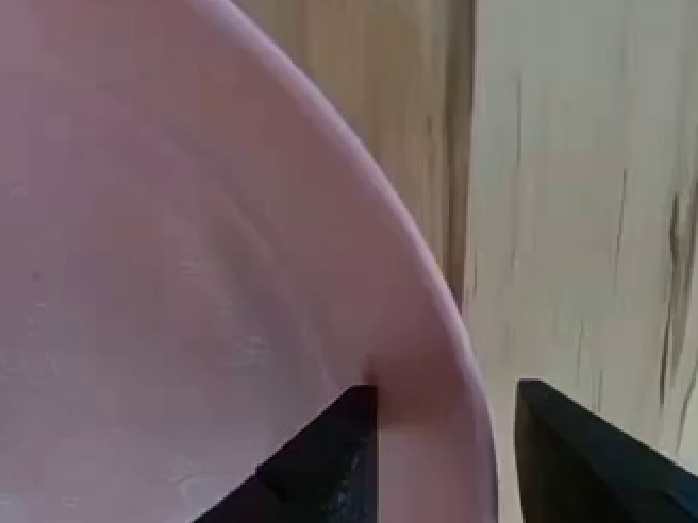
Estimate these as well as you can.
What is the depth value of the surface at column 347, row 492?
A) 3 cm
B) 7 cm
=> B
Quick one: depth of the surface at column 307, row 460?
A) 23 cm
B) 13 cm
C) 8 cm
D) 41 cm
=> C
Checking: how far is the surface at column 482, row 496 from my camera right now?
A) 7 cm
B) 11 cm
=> B
